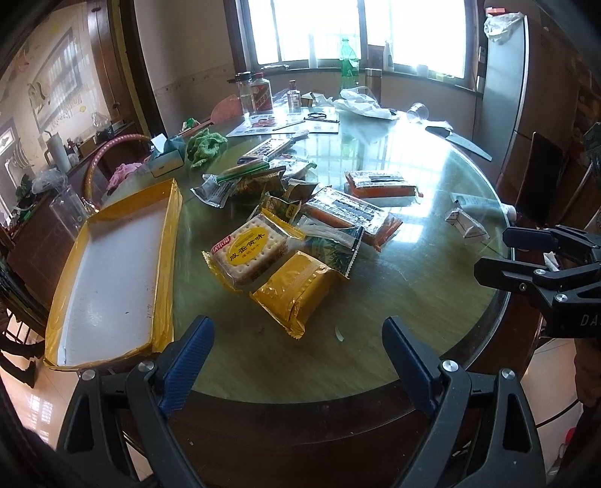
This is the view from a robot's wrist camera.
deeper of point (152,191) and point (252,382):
Point (152,191).
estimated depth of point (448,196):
36.8 centimetres.
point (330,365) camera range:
21.5 centimetres.
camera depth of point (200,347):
9.5 centimetres.
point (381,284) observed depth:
27.0 centimetres.
